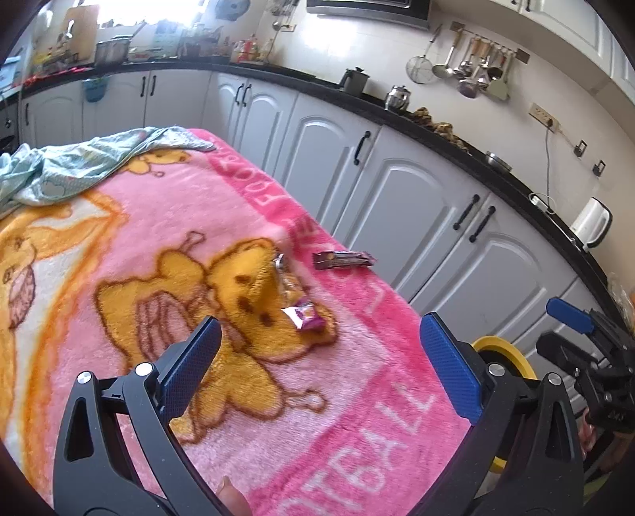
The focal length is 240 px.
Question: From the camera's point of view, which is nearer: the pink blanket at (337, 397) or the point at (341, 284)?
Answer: Between the pink blanket at (337, 397) and the point at (341, 284), the lens is nearest to the pink blanket at (337, 397).

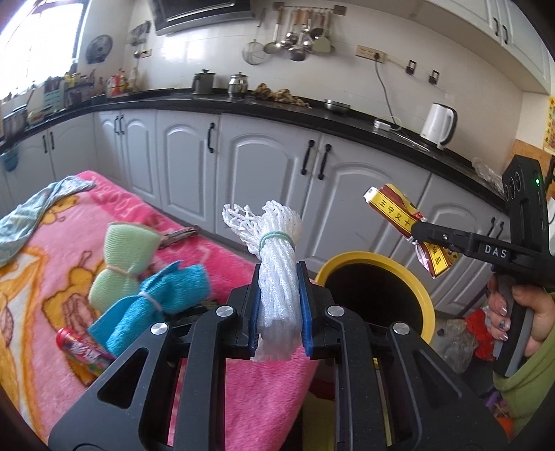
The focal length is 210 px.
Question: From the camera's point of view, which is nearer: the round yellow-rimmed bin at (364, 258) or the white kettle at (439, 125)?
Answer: Between the round yellow-rimmed bin at (364, 258) and the white kettle at (439, 125), the lens is nearest to the round yellow-rimmed bin.

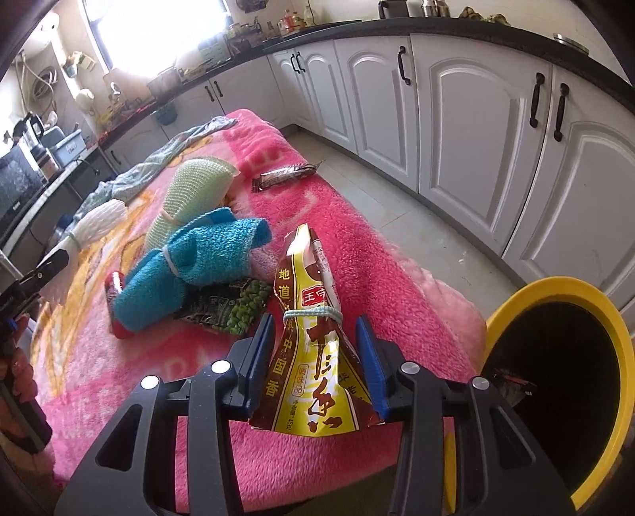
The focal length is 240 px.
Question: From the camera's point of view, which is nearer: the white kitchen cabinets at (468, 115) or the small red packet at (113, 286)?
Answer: Between the white kitchen cabinets at (468, 115) and the small red packet at (113, 286), the lens is nearest to the small red packet.

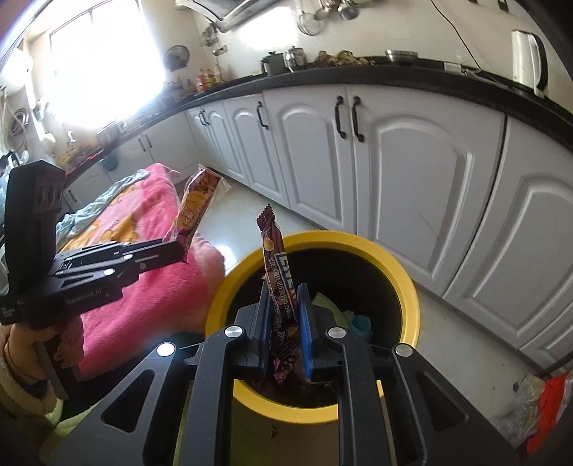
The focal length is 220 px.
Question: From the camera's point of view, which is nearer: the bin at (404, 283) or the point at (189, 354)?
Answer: Between the bin at (404, 283) and the point at (189, 354), the lens is nearest to the point at (189, 354).

